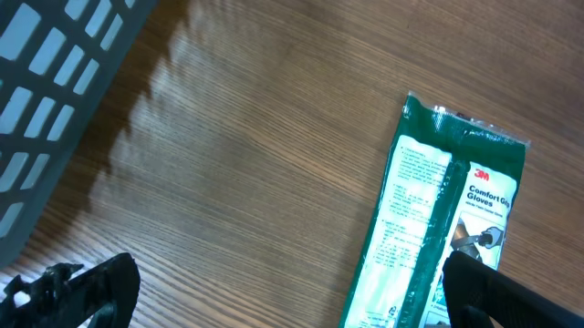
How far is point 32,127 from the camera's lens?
6.82 inches

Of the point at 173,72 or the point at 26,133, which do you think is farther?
the point at 173,72

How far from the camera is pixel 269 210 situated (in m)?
0.263

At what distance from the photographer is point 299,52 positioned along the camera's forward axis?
10.86 inches

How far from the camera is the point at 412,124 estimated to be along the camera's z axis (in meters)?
0.277

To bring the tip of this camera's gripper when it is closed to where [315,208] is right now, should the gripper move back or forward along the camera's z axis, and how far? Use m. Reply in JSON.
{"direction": "forward", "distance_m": 0.172}

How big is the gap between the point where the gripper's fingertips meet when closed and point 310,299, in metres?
0.188

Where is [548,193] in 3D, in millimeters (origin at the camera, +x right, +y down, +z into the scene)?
(257, 29, 294)

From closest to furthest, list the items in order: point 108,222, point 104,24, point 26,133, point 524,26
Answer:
point 26,133, point 104,24, point 108,222, point 524,26

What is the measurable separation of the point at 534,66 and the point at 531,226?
0.164 metres

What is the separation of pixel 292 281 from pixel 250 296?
38 millimetres

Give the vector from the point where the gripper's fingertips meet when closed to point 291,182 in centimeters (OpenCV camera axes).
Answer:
(0.0, -1.8, 17.1)

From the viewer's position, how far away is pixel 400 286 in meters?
0.260

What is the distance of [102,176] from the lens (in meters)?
0.250

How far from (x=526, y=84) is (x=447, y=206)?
0.520 ft

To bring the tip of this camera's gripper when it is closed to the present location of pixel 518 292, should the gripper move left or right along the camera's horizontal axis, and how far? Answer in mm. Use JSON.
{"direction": "right", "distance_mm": 52}

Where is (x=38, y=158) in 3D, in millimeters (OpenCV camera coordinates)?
(-168, -5, 194)

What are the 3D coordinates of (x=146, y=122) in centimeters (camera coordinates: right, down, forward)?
(-12.7, -3.7, 25.6)

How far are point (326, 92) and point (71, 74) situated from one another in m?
0.194

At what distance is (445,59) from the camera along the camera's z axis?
29.2 centimetres

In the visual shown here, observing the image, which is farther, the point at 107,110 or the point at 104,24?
the point at 107,110

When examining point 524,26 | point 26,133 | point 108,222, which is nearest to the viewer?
point 26,133

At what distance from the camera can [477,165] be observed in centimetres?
27.5

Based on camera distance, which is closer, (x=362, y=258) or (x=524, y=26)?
(x=362, y=258)

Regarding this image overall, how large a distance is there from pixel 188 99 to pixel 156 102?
2.7 cm

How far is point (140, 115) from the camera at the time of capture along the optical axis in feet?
0.841

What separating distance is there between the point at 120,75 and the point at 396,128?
253 mm
